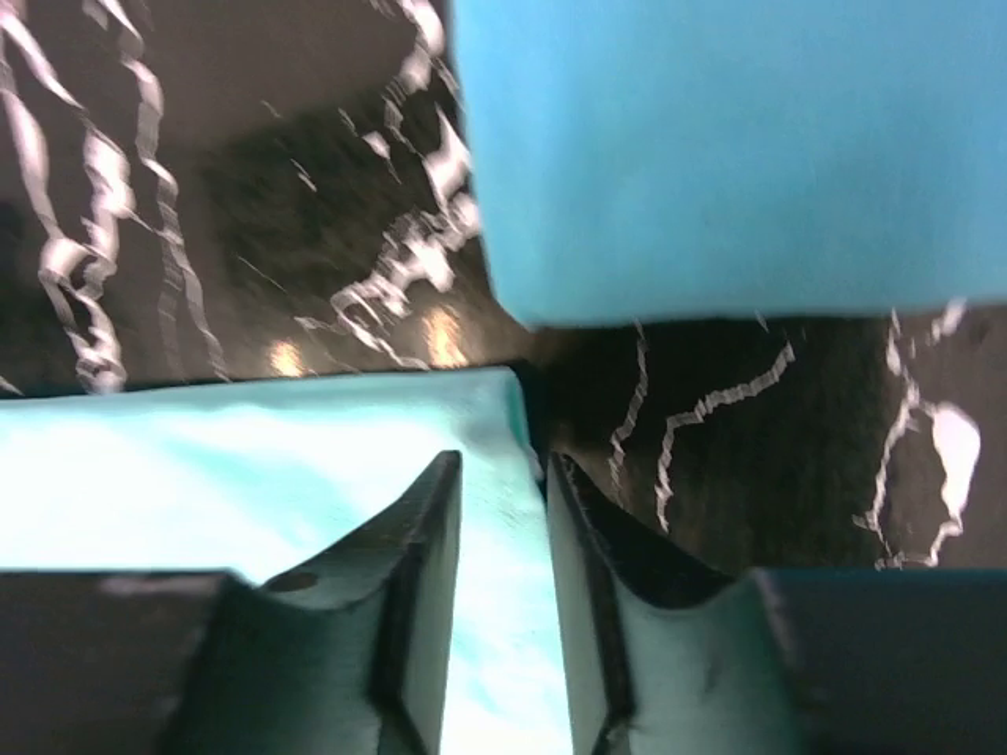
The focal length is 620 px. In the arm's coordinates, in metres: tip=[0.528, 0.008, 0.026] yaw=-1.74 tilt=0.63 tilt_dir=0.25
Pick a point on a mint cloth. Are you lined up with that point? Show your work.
Mint cloth: at (317, 456)
Where the gripper would land, going straight down: (518, 442)
Offset right in the picture ≈ -0.062 m
Offset up in the picture ≈ -0.012 m
Picture right, in the arm's axes = (cos(yaw), sin(yaw)) = (cos(-1.74), sin(-1.74)) = (-0.168, -0.986)
Picture up, in the arm's axes = (-sin(yaw), cos(yaw)) = (0.986, -0.168)
Move = offset right × picture right + offset up × picture up = -0.062 × (-0.168, -0.986) + (-0.012) × (0.986, -0.168) = (-0.001, 0.063) m
Goal = tip + move = (0.528, 0.008) + (-0.001, 0.063) = (0.527, 0.071) m
Length of the move = √((-0.001)² + 0.063²) = 0.063 m
Lined up (within 0.02 m)? 0.063 ≥ 0.02, so no
